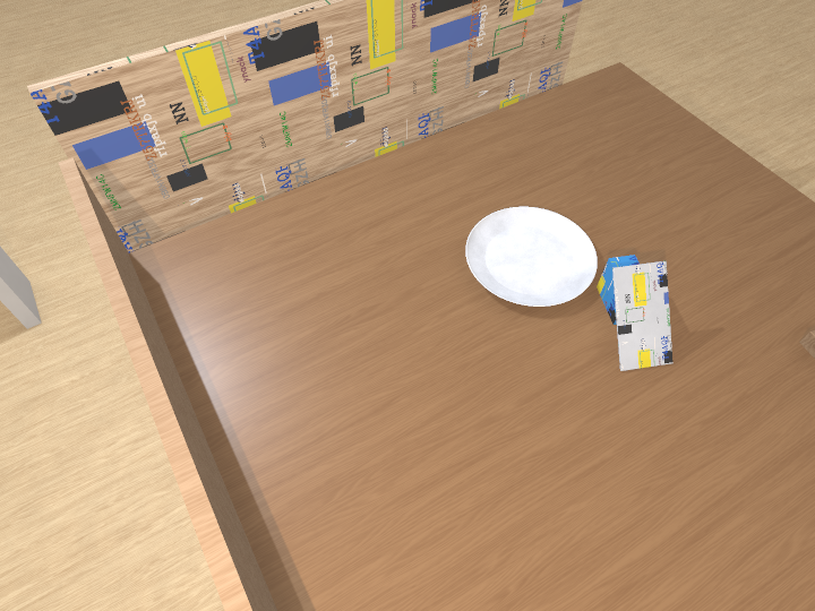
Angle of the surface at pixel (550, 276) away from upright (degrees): 90°
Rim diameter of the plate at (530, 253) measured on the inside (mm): 205 mm
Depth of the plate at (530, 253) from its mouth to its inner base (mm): 15 mm
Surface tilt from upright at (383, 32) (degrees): 0°
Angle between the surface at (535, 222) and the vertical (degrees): 70°
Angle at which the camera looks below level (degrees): 54°
